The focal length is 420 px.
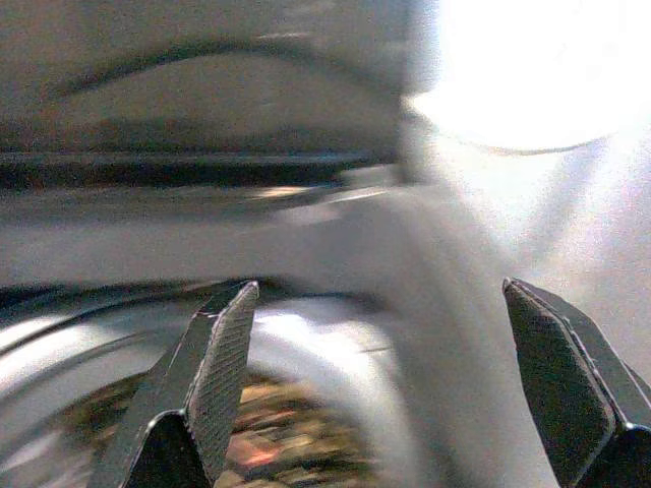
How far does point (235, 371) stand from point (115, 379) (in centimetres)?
38.3

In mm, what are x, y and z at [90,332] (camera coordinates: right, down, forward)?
(-218, 82, 376)

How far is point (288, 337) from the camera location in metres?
0.390

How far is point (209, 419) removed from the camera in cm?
7.7

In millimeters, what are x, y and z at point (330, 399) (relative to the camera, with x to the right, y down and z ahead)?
(1, 149, 395)

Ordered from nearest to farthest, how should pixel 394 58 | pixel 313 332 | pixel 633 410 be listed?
pixel 633 410
pixel 394 58
pixel 313 332

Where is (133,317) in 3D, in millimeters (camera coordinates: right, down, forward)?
(-177, 68, 376)

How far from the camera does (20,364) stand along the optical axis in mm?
361

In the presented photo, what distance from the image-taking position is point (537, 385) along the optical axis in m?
0.091

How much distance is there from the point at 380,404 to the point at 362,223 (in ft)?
0.586

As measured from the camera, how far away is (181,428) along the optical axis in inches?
2.69

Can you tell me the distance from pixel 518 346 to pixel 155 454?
8.2 centimetres

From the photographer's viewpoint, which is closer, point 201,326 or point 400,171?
point 201,326

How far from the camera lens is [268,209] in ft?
1.035

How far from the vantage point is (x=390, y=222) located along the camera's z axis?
317 millimetres

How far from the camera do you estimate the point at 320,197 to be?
0.315 metres

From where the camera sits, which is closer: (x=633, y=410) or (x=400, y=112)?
(x=633, y=410)

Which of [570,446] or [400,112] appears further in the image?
[400,112]

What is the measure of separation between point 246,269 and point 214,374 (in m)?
0.274

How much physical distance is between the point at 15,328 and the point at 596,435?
426mm

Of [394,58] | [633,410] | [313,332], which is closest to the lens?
[633,410]

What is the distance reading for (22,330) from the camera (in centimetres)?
35.6
